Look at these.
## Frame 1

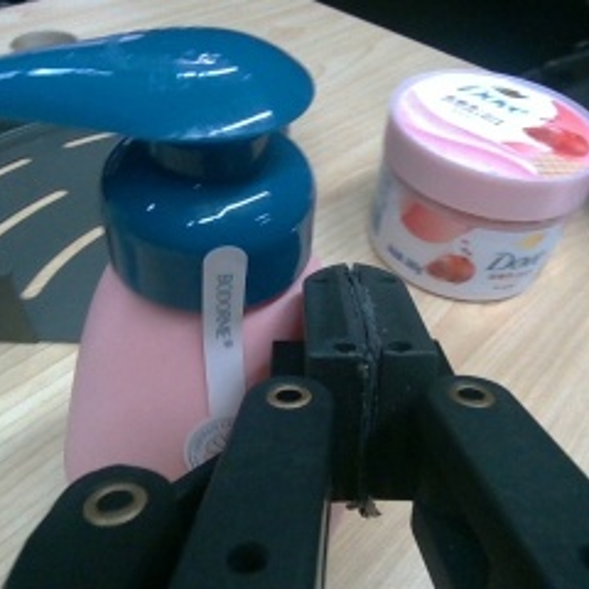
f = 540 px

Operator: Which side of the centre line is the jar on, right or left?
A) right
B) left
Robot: A)
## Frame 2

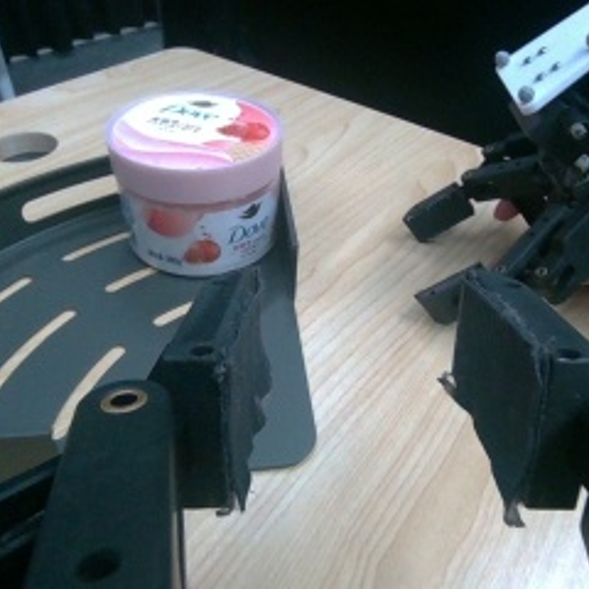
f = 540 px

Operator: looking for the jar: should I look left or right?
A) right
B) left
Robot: B)
